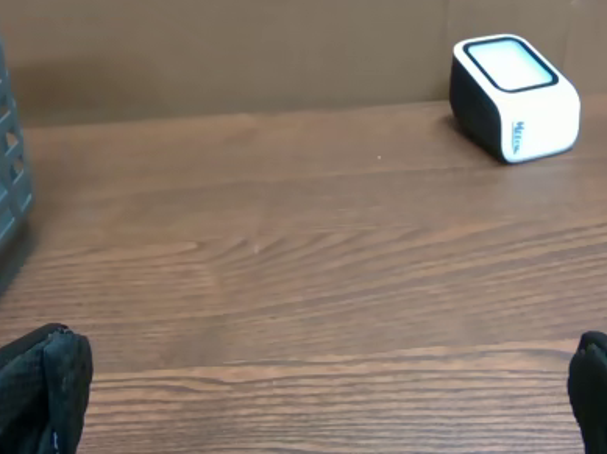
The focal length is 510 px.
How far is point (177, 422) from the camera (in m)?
0.269
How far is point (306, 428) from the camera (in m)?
0.262
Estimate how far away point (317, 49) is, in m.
0.601
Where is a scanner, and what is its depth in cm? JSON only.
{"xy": [515, 99], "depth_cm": 46.4}
